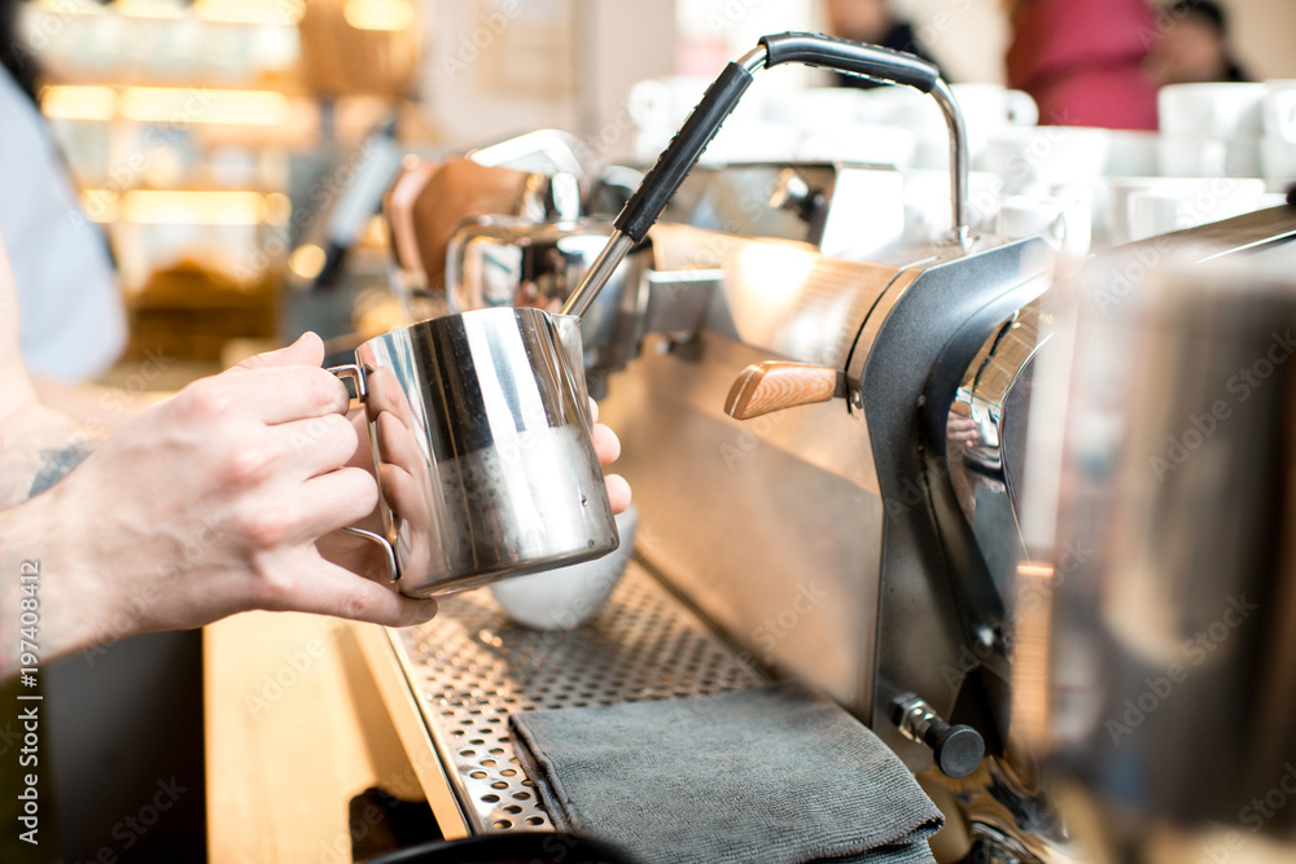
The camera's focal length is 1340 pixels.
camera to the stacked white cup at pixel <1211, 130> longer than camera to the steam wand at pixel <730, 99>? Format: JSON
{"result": true}
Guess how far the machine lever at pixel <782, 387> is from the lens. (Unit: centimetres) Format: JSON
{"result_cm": 75.0}
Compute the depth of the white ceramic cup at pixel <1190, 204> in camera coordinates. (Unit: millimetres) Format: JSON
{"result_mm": 784}
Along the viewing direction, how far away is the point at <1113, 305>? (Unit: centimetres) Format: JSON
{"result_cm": 47.7}
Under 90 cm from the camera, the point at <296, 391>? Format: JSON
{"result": true}
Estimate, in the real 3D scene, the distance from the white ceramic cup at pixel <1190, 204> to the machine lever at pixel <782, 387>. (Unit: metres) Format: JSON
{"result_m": 0.267}
